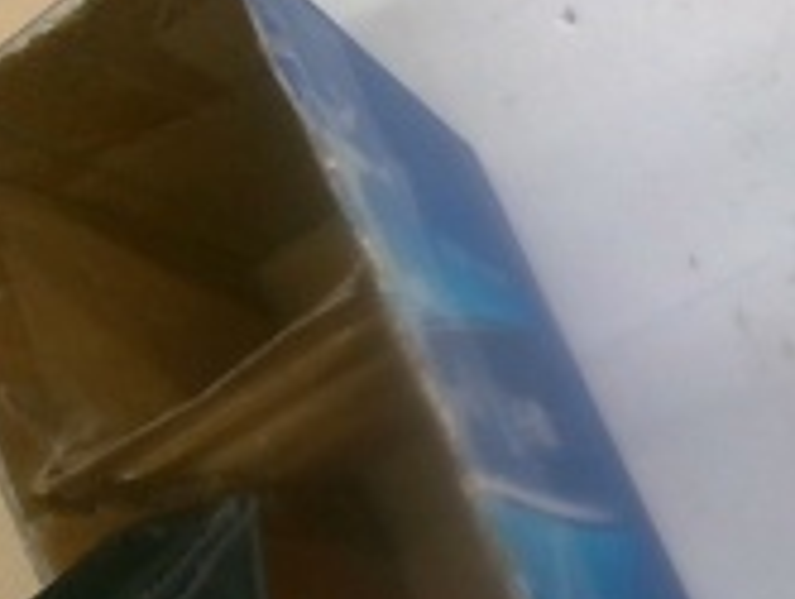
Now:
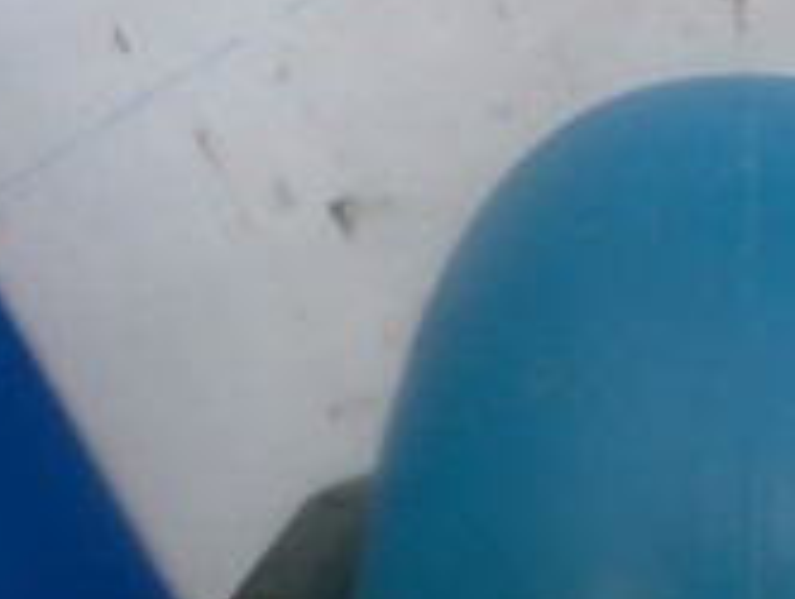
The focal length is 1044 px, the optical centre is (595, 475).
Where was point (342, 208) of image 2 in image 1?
out of view
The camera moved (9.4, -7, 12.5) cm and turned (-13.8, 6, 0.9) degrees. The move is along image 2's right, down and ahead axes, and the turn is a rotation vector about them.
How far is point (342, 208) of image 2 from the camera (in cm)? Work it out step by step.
In image 1: out of view, so can't triangulate
Estimated depth ≈ 21.9 cm
